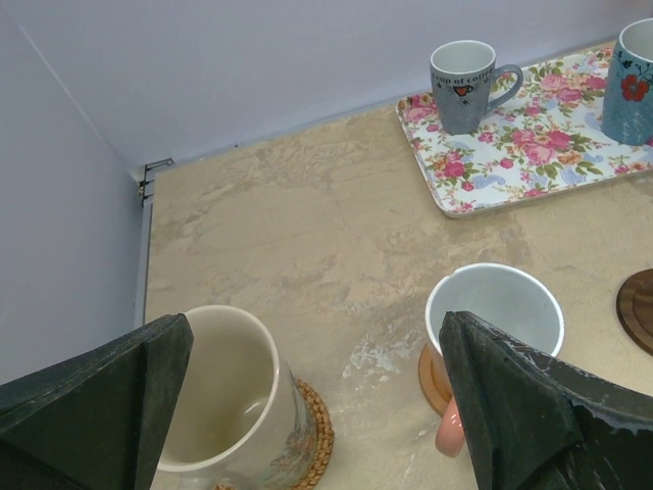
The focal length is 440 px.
Prompt: Which is nearest the camera out of pixel (196, 259) and pixel (402, 445)?
Response: Pixel (402, 445) is nearer the lens.

Prompt: camera distance: pixel (192, 405) less than pixel (382, 267)?
Response: Yes.

Prompt: Which of pixel (215, 405) and pixel (554, 455) is at the greater distance from the camera?
Response: Pixel (215, 405), it's more distant.

Prompt: Is pixel (38, 422) out past 200 mm from the camera?
Response: No.

